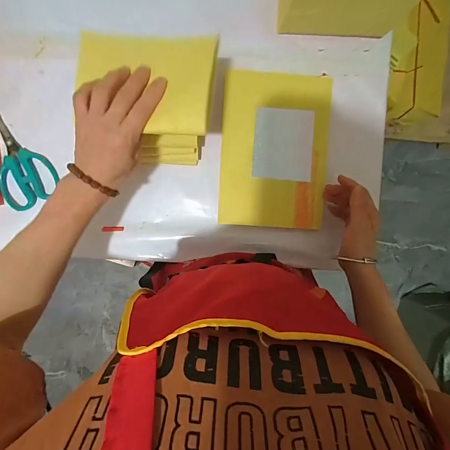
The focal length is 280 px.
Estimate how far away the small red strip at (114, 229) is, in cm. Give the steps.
Edges: (101, 229), (124, 229)
Actual span ≈ 3.5 cm
Span in the image = 124 - 101 = 23 px
Distance from the camera = focal length · actual span / span in the image = 280 · 3.5 / 23 = 42.6 cm
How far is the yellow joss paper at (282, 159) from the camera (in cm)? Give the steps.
Edges: (275, 72), (275, 227)
Actual span ≈ 22.8 cm
Span in the image = 227 - 72 = 155 px
Distance from the camera = focal length · actual span / span in the image = 280 · 22.8 / 155 = 41.2 cm
